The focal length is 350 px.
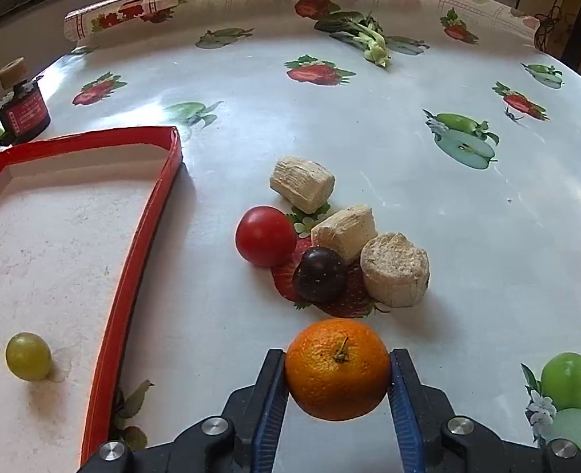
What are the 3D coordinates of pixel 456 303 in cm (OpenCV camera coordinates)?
(9.2, 3.6, 17.8)

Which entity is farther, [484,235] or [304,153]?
[304,153]

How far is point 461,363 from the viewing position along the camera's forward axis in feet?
0.51

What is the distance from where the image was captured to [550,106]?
1.217 ft

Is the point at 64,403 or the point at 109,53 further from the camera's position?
the point at 109,53

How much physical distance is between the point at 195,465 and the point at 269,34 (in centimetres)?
52.7

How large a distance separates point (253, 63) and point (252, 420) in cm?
39.3

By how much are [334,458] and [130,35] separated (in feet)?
2.03

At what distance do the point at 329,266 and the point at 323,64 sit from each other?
0.990ft

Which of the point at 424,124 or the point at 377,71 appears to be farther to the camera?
the point at 377,71

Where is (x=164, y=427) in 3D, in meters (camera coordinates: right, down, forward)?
(-0.061, 0.085, 0.137)

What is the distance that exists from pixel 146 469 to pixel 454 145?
30.7 cm

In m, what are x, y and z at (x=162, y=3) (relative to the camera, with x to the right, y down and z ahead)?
(-0.201, -0.348, 0.417)

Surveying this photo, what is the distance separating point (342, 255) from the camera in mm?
177

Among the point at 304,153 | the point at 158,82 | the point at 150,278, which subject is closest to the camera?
the point at 150,278

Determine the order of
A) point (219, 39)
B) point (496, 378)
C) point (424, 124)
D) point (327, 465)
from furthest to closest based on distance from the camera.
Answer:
1. point (219, 39)
2. point (424, 124)
3. point (496, 378)
4. point (327, 465)

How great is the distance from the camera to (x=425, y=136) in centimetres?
28.3

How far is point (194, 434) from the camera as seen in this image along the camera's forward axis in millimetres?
75

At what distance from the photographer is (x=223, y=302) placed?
180 mm

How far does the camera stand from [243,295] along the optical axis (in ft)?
0.60

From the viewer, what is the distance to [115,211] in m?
0.22

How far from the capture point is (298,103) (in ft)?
1.02

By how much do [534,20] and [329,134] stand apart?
2.051 ft
